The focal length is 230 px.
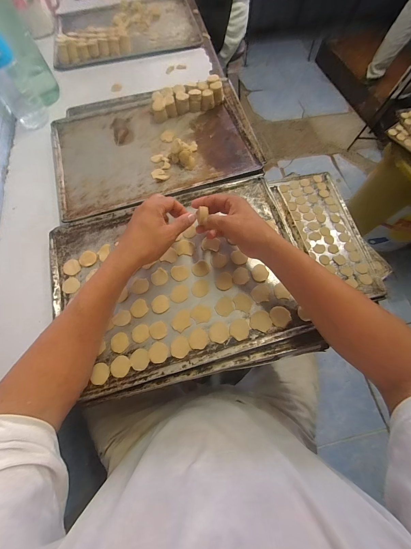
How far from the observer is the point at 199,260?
0.45 metres

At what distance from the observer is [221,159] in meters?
0.56

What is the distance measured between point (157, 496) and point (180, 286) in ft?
0.92

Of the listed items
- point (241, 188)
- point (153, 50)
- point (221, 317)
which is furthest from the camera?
point (153, 50)

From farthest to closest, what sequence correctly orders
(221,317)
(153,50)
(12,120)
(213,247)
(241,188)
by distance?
(153,50) > (12,120) > (241,188) > (213,247) > (221,317)

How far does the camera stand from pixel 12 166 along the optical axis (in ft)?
1.90

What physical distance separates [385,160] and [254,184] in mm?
959

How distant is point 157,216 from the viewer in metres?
0.35

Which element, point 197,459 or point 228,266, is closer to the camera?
point 197,459

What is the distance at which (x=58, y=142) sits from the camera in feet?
1.90

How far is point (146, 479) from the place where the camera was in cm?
27.9

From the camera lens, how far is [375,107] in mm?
1754

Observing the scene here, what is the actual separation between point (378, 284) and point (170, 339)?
2.135ft

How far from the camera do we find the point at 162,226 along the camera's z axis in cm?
34.7

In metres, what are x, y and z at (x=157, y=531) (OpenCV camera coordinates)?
(-0.043, 0.231, 0.209)

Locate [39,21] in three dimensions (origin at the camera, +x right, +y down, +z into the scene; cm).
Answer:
(-55.7, -84.6, 77.8)

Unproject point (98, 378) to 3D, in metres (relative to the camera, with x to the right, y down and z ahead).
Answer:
(-0.171, 0.167, 0.371)

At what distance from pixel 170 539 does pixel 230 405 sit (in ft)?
0.80

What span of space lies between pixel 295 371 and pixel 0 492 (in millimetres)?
562

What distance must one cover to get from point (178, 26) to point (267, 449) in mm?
1199

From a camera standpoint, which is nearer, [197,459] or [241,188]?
[197,459]

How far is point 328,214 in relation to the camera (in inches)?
29.89
